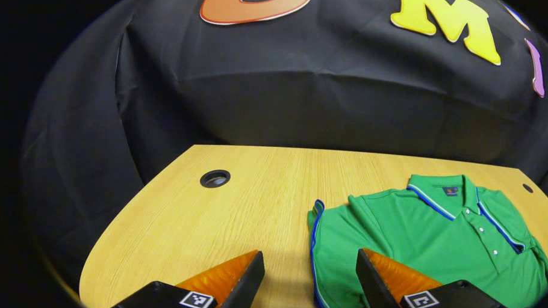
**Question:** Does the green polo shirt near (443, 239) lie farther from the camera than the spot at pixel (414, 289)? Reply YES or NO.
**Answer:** YES

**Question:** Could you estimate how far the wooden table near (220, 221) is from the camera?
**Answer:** About 20.7 cm.

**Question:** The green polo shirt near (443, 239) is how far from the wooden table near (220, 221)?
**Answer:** Straight line: 26.8 cm.

